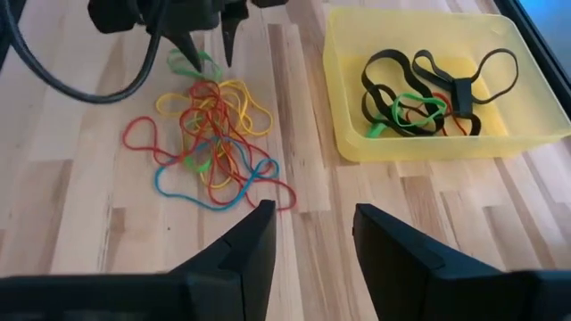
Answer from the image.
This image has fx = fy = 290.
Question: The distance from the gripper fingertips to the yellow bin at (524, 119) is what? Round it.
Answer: About 39 centimeters.

